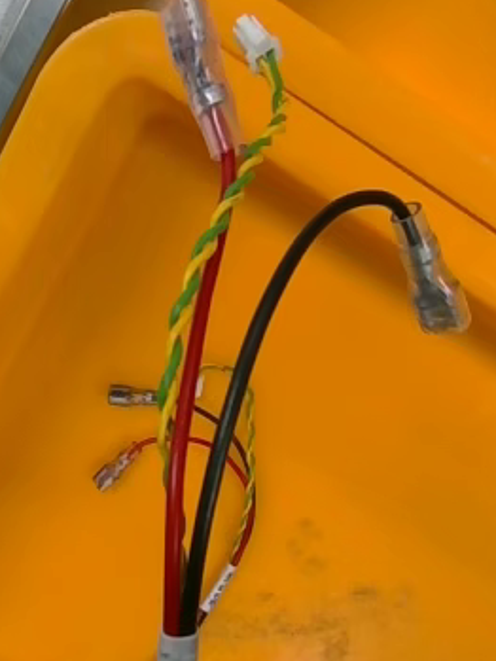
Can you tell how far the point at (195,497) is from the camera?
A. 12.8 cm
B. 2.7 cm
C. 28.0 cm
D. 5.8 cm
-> C
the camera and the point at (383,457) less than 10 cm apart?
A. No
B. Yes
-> A
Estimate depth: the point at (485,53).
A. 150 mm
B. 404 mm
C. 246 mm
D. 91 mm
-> C
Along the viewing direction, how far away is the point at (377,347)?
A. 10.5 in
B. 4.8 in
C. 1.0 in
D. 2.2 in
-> A
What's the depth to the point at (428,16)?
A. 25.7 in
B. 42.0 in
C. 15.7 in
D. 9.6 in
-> D
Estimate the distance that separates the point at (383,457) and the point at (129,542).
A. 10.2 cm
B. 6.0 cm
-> A
